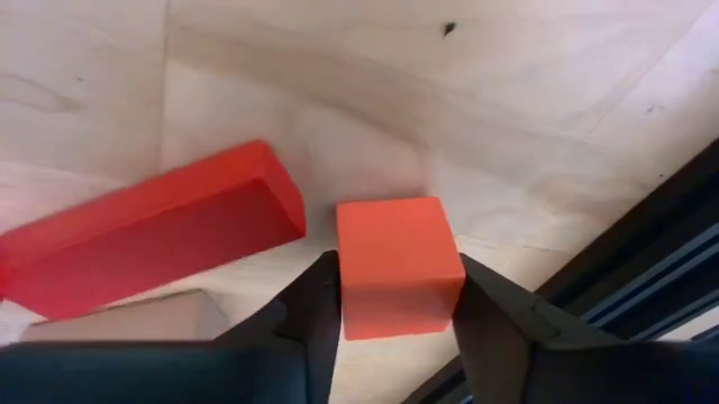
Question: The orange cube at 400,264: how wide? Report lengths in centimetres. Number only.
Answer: 3

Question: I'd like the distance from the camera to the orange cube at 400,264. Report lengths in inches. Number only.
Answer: 4

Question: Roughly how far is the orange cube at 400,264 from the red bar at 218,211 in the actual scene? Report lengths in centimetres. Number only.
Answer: 4

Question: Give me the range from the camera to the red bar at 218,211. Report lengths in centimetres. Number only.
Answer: 8

